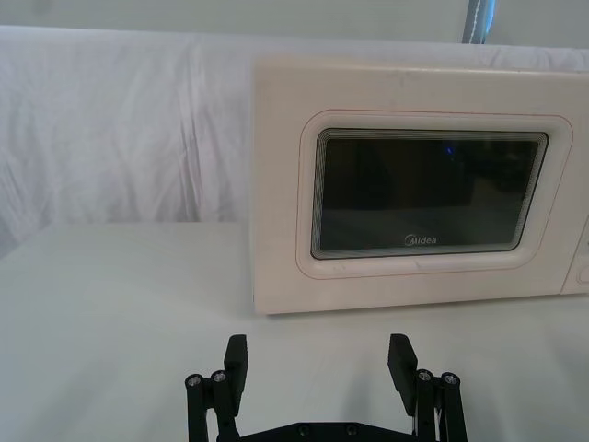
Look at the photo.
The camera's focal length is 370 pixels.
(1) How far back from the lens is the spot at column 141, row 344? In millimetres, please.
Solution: The spot at column 141, row 344 sits about 350 millimetres away.
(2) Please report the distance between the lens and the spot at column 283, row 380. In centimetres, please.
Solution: Looks like 31.0 centimetres.
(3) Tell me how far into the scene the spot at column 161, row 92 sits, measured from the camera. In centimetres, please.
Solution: It's roughly 61.4 centimetres from the lens.
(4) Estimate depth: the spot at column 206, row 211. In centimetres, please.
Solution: It's roughly 70.0 centimetres from the lens.
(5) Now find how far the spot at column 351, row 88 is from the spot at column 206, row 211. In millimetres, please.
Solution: Around 472 millimetres.
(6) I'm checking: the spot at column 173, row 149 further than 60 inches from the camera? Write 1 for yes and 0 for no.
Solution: 0
